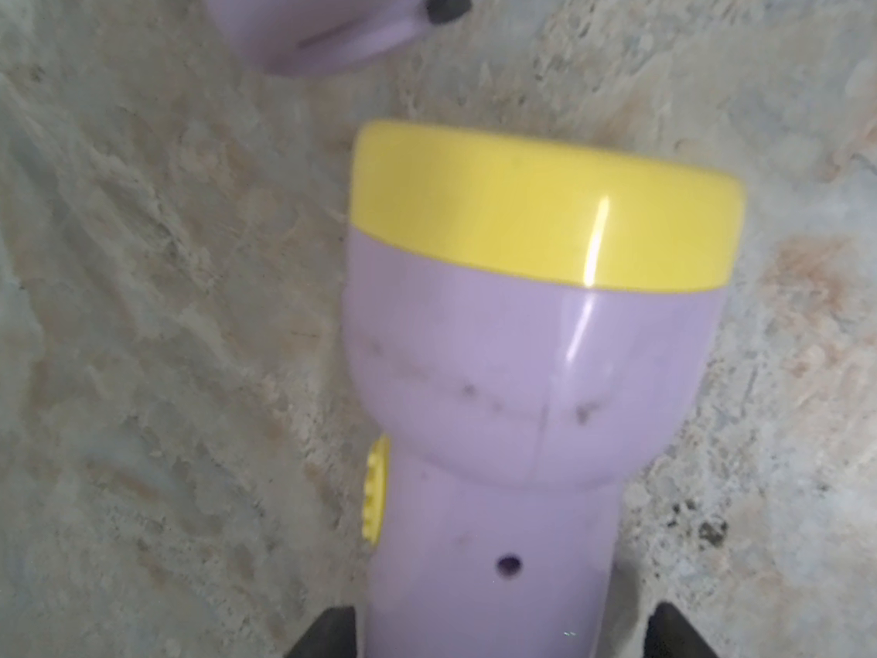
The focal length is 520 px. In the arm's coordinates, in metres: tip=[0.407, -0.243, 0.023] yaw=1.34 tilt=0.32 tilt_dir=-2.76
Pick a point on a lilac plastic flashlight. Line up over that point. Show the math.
Lilac plastic flashlight: pixel (537, 362)
Where the gripper would land: (511, 590)
Error right in the image ~ 0.010 m
Error up in the image ~ 0.055 m
Image right, in the arm's axes = (cos(yaw), sin(yaw)) = (cos(1.34), sin(1.34)) = (0.229, 0.973)
Image up, in the arm's axes = (-sin(yaw), cos(yaw)) = (-0.973, 0.229)
Move = error right * image right + error up * image up = 0.010 * (0.229, 0.973) + 0.055 * (-0.973, 0.229) = (-0.051, 0.022) m
Target = tip + move = (0.407, -0.243) + (-0.051, 0.022) = (0.356, -0.221) m
Length of the move = sqrt((-0.051)**2 + 0.022**2) = 0.056 m
Lined up already (within 0.02 m)? 0.056 >= 0.02, so no
